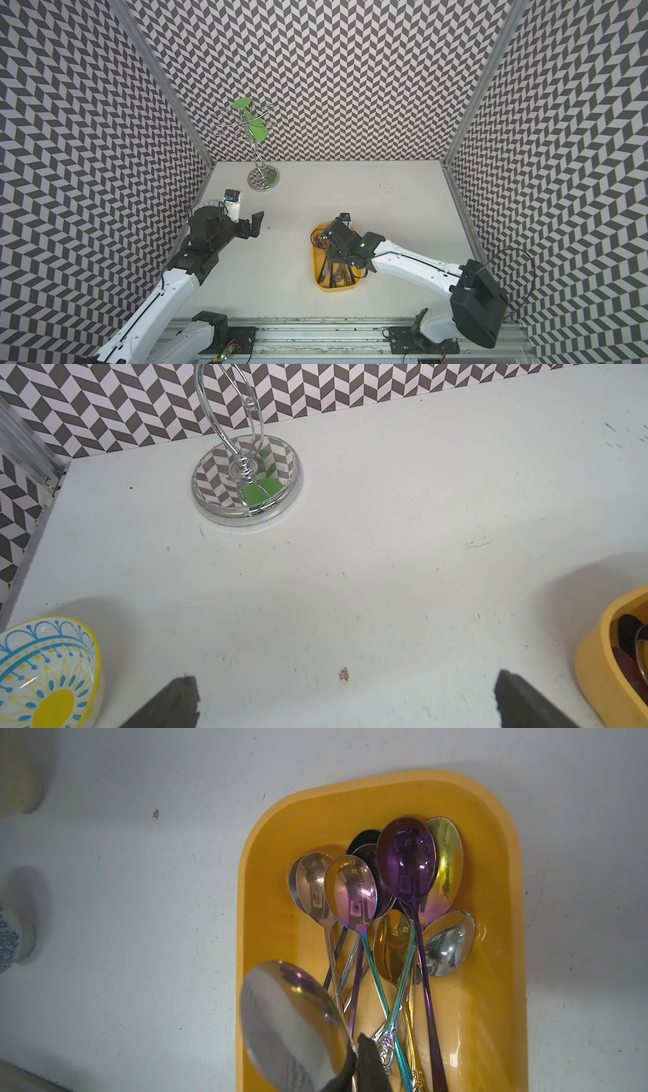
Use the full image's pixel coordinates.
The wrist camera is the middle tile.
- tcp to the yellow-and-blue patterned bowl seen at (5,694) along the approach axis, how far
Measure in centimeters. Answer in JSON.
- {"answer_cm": 11.0}
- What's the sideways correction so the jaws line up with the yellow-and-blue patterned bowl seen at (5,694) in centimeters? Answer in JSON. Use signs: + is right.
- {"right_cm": -28.0}
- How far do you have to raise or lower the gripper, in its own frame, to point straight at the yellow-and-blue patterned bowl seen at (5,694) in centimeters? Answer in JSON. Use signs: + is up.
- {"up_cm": -16.8}
